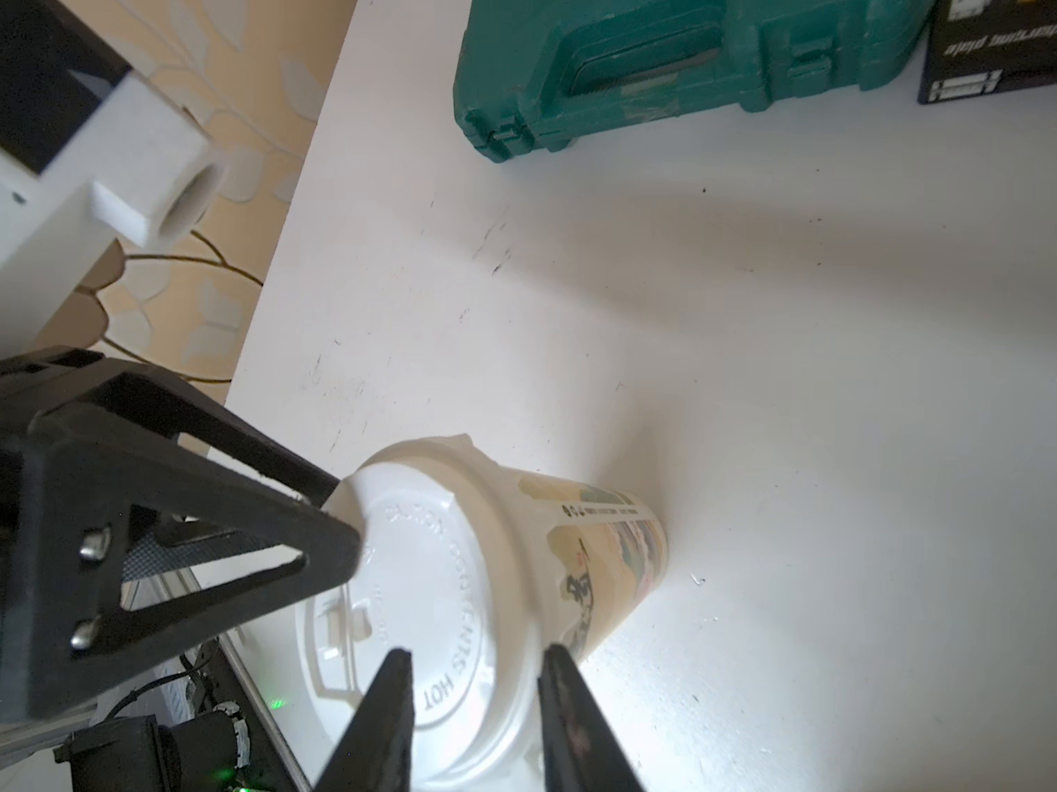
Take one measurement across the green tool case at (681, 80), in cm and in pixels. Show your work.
True size ≈ 23.4 cm
Edge pixels: (455, 80), (888, 80)
Size in pixels = 888 - 455 = 433 px
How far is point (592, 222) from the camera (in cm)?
30.4
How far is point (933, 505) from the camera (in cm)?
19.6
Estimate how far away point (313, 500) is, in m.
0.161
